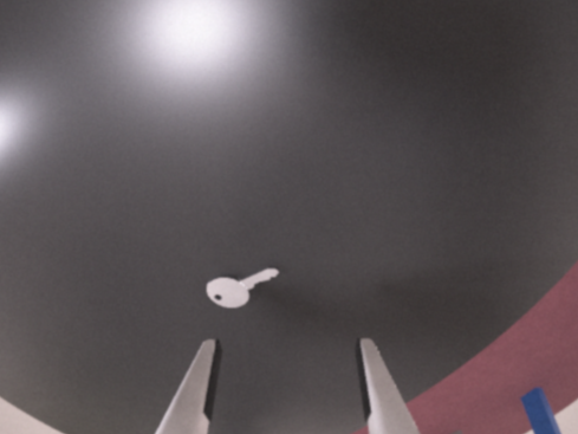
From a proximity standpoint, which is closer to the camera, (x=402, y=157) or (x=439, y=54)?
(x=439, y=54)

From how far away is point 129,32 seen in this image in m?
0.090

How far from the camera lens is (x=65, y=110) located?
10.5 cm

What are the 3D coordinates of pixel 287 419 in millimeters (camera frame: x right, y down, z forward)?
(-2, 170, 238)

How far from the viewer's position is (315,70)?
0.321ft

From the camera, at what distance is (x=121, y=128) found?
11.0cm

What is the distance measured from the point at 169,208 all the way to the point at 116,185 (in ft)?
0.084

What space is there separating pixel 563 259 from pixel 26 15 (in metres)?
0.289

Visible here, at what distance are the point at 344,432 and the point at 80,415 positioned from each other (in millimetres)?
322

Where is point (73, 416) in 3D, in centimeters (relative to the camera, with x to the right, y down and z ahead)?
(-28.8, 27.0, 31.3)

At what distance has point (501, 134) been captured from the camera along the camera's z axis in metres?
0.105

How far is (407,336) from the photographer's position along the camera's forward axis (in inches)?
6.71

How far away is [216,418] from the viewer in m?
0.244

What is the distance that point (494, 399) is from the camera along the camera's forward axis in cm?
192.7

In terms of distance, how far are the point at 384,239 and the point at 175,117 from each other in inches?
3.78
